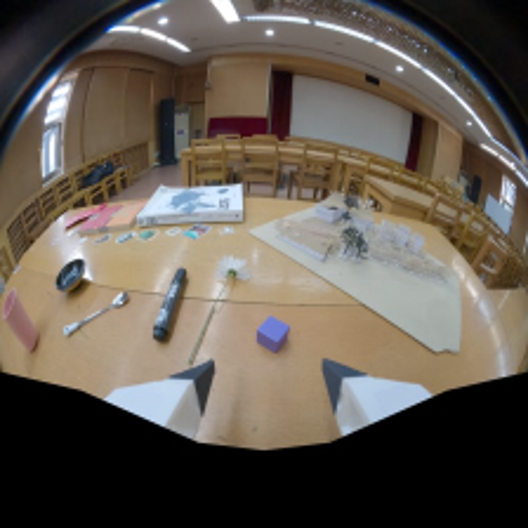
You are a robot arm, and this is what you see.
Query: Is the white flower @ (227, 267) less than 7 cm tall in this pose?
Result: yes
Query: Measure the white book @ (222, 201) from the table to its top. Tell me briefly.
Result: It's 3.7 cm tall.
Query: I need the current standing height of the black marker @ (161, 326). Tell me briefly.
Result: It's 2.1 cm tall.
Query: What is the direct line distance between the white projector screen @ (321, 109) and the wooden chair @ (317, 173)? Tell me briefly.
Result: Approximately 462.7 cm.
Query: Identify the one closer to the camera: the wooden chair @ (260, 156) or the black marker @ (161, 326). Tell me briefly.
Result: Pretty sure it's the black marker.
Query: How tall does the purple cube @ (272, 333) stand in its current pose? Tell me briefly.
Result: It's 2.8 cm tall.
